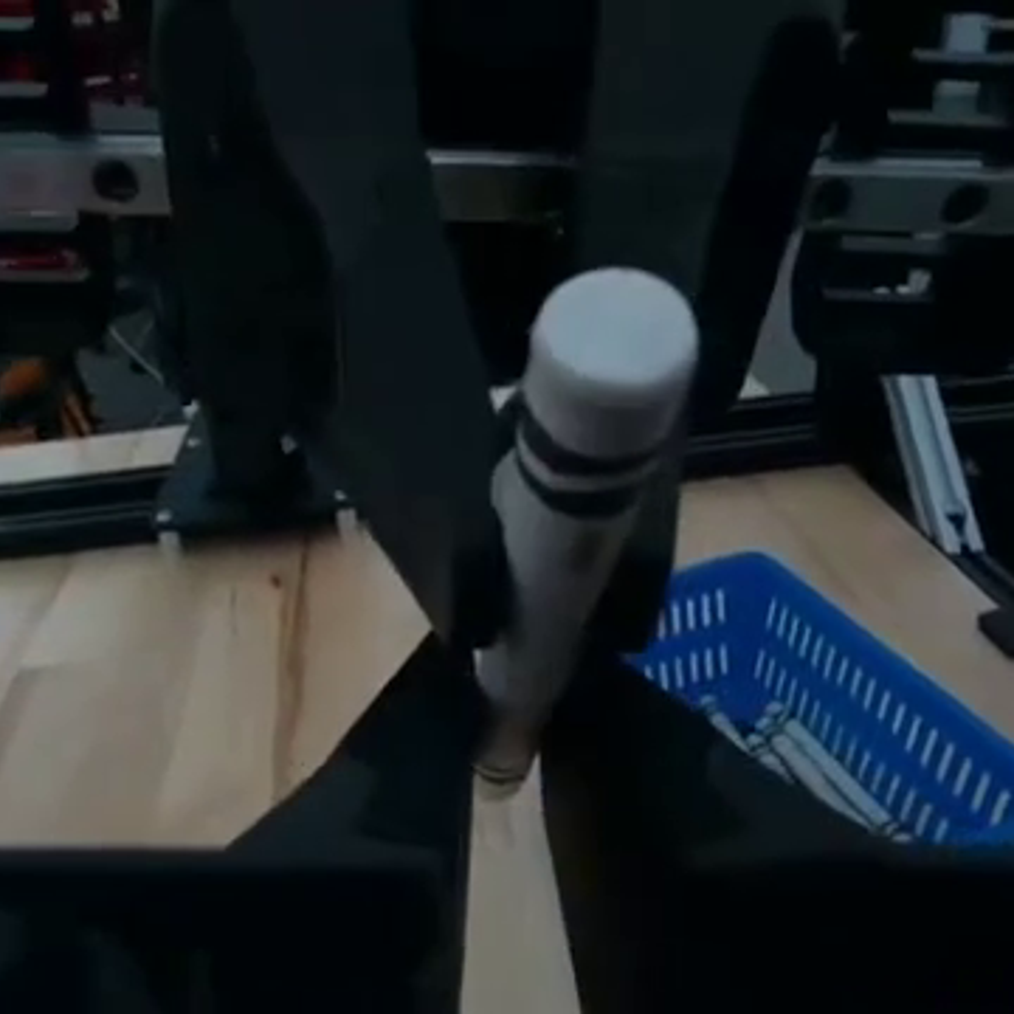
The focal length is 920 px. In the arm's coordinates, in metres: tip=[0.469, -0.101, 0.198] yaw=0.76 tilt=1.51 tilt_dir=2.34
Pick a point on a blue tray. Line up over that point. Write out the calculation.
Blue tray: pixel (759, 646)
Spot straight below the gripper: (506, 674)
Offset right in the image ~ 0.115 m
Offset up in the image ~ 0.234 m
Image right, in the arm's axes = (cos(yaw), sin(yaw)) = (cos(0.76), sin(0.76)) = (0.725, 0.689)
Image up, in the arm's axes = (-sin(yaw), cos(yaw)) = (-0.689, 0.725)
Move = offset right * image right + offset up * image up = 0.115 * (0.725, 0.689) + 0.234 * (-0.689, 0.725) = (-0.078, 0.249) m
New position = tip + move = (0.469, -0.101) + (-0.078, 0.249) = (0.391, 0.148) m
Distance to move = sqrt((-0.078)**2 + 0.249**2) = 0.261 m
Lined up to begin with (within 0.02 m)? 0.261 >= 0.02, so no
